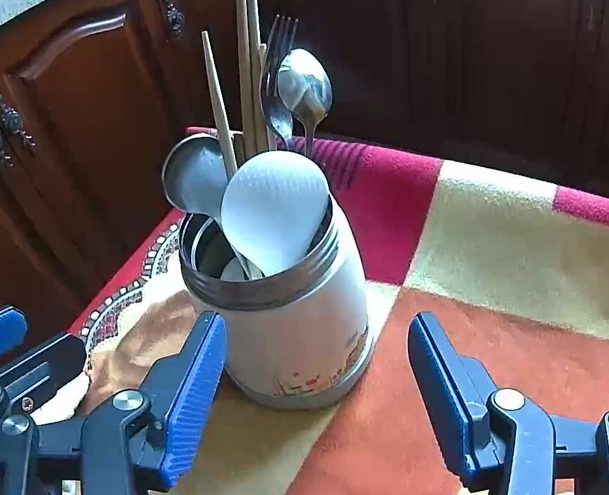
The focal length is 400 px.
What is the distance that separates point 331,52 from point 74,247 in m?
0.819

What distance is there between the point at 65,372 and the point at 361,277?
153 mm

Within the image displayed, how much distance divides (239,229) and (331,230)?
0.136 feet

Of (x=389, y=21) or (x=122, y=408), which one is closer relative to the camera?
(x=122, y=408)

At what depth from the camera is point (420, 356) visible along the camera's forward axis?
108 millimetres

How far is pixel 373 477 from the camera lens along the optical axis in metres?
0.214

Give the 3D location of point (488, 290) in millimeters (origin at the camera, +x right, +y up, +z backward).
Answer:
(134, -33, -273)

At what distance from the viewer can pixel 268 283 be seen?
0.172 m

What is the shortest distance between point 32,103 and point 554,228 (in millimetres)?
741

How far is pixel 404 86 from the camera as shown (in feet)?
3.228

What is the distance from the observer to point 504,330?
0.257 m

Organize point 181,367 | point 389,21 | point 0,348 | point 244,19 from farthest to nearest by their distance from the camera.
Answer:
point 389,21 → point 244,19 → point 0,348 → point 181,367

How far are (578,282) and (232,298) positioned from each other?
0.800ft

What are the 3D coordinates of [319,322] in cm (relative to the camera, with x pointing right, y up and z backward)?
(0.7, -3.6, -19.4)

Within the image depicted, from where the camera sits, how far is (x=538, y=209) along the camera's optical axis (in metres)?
0.265

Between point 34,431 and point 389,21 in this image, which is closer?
point 34,431

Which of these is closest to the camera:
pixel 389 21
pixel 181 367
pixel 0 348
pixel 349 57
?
pixel 181 367

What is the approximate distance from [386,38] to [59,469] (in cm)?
104.1

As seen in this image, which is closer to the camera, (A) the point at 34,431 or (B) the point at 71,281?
(A) the point at 34,431

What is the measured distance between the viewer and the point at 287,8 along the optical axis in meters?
0.974

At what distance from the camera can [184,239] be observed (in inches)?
7.93

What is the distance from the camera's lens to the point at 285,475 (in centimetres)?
22.3

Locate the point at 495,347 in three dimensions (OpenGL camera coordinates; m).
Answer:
(0.131, -0.071, -0.252)
